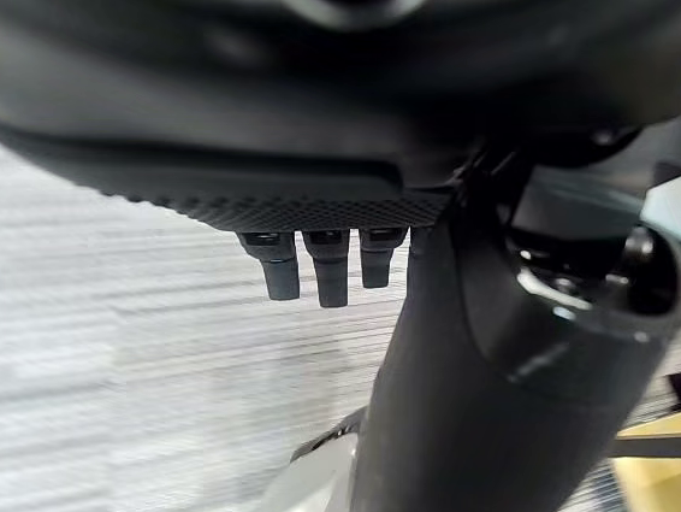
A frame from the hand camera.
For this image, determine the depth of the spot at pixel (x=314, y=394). 59.1cm
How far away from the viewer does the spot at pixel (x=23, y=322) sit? 57.9cm
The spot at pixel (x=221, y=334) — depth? 60.4cm
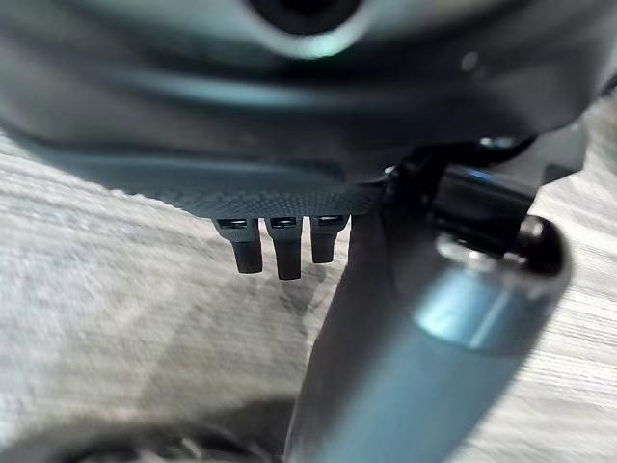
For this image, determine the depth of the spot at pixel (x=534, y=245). 6.1cm
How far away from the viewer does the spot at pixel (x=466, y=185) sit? 6.1cm
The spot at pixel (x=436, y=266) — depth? 6.1cm
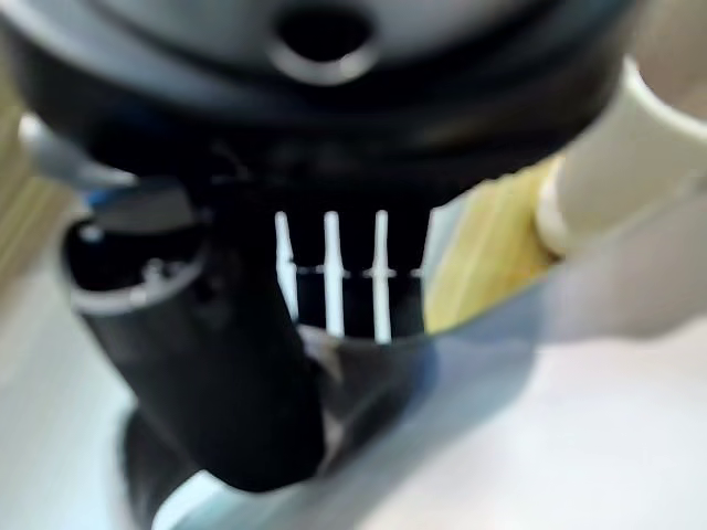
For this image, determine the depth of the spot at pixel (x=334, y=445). 9.8cm
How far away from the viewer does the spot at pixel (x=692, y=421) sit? 10.2cm
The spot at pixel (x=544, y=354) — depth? 11.1cm
